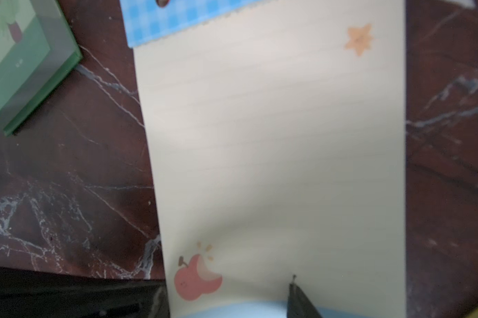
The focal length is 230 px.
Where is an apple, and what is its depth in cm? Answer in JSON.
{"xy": [190, 287], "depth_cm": 11.0}
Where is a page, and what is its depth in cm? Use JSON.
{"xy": [271, 90], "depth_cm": 8.7}
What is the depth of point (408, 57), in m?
0.077
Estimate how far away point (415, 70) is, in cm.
7.7
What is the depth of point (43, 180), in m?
0.161
